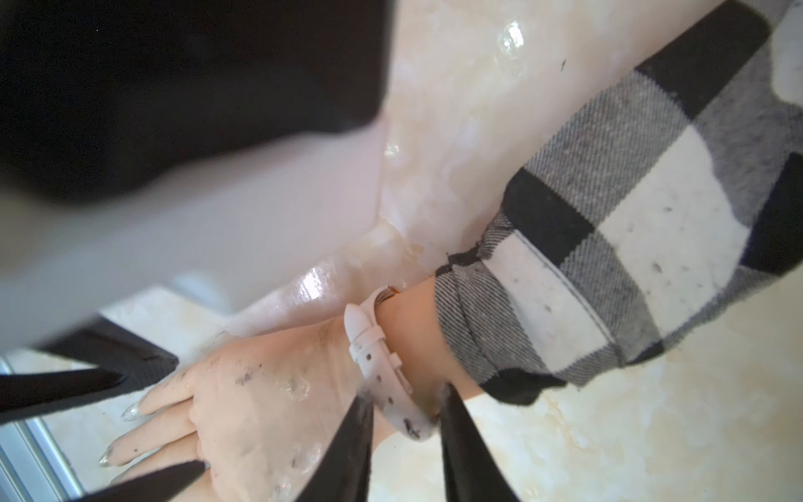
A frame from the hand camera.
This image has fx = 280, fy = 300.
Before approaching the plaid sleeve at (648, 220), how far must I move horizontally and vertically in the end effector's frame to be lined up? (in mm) right by 73, up by 57
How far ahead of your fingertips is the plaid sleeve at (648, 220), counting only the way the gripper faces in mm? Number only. 16
